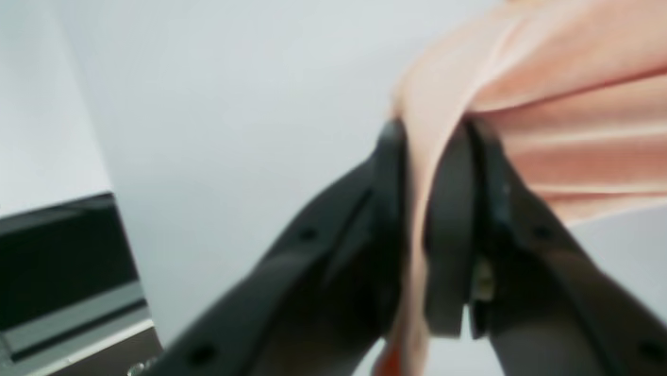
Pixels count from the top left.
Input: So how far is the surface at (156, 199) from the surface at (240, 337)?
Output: 13 inches.
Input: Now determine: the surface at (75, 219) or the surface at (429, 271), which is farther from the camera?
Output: The surface at (75, 219).
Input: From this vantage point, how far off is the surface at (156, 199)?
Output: 15 inches.
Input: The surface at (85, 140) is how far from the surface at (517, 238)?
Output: 22 inches.
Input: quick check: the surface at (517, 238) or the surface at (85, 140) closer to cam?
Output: The surface at (517, 238).
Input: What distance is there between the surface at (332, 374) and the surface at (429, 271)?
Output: 1 inch.
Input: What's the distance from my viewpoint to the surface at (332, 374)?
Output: 3 inches.
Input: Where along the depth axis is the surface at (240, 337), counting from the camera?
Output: 3 inches.
